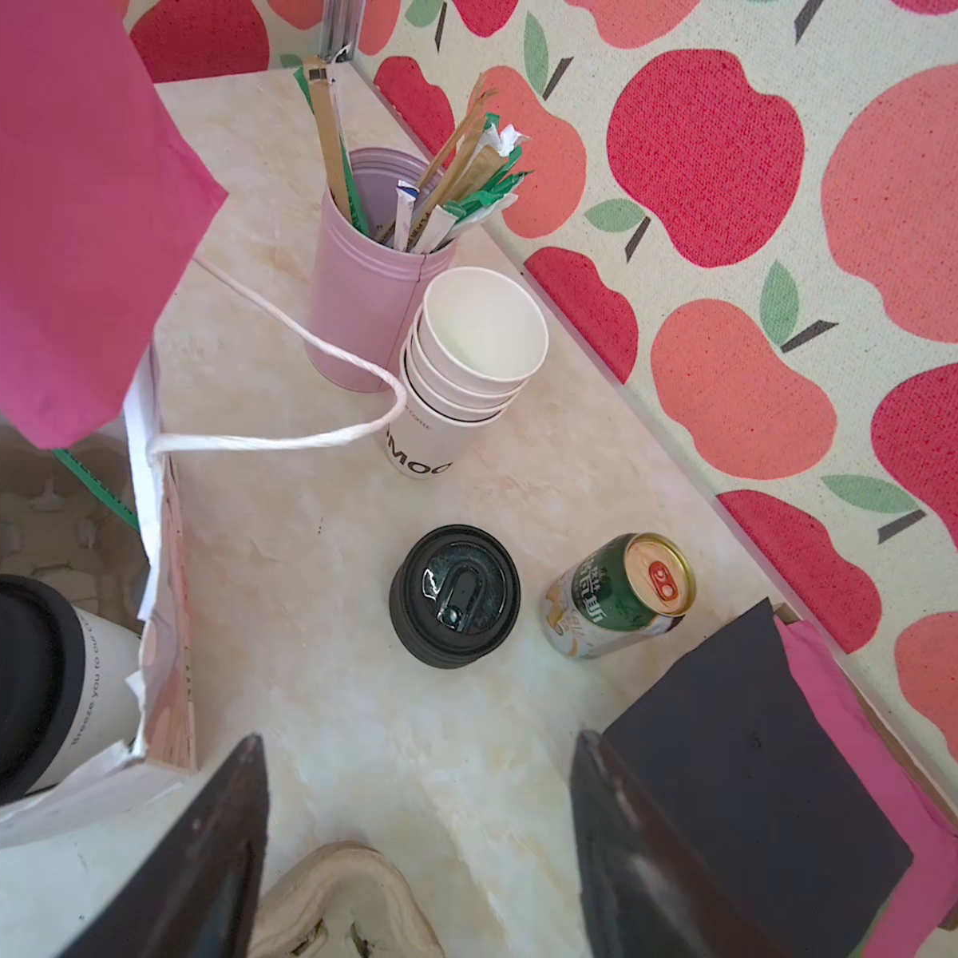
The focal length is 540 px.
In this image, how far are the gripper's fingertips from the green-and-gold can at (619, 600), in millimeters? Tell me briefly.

294 mm away.

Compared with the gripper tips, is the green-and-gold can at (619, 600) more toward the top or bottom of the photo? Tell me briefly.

The green-and-gold can at (619, 600) is nearer the top of the photo than the gripper tips.

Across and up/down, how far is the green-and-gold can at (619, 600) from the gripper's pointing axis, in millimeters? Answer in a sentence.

In the gripper's own frame, pointing the fingers straight at the green-and-gold can at (619, 600) calls for a shift of 136 mm to the right and 151 mm down.

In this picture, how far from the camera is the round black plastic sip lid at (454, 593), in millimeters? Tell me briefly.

Around 372 mm.

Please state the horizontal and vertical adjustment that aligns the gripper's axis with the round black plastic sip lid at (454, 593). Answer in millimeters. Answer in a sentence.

Move the gripper 29 mm to the right and 159 mm down.

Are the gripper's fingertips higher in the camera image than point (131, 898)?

Yes.

